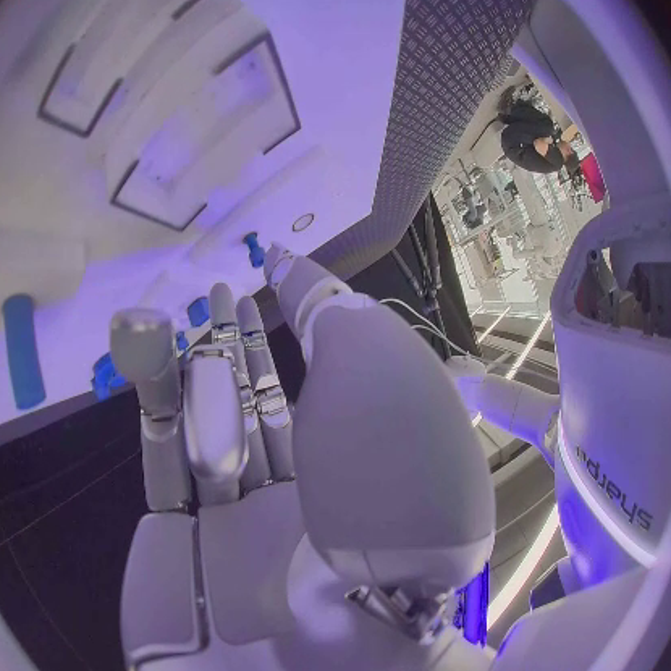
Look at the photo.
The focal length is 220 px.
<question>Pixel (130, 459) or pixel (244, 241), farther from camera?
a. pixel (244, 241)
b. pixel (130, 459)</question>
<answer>b. pixel (130, 459)</answer>
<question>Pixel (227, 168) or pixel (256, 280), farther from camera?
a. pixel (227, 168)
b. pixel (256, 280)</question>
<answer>b. pixel (256, 280)</answer>
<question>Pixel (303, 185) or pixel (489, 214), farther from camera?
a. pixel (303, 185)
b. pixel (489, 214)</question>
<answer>b. pixel (489, 214)</answer>
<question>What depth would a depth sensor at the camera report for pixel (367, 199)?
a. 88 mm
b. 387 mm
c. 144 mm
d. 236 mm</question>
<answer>d. 236 mm</answer>
